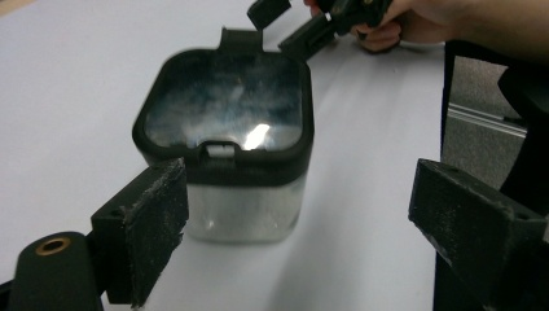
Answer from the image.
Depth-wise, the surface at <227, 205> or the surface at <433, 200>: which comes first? The surface at <433, 200>.
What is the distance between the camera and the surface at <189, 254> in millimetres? 169 mm.
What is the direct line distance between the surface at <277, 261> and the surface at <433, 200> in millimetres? 107 mm.
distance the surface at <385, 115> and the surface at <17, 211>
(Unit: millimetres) 284 mm.
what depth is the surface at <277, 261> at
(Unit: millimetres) 167 mm.
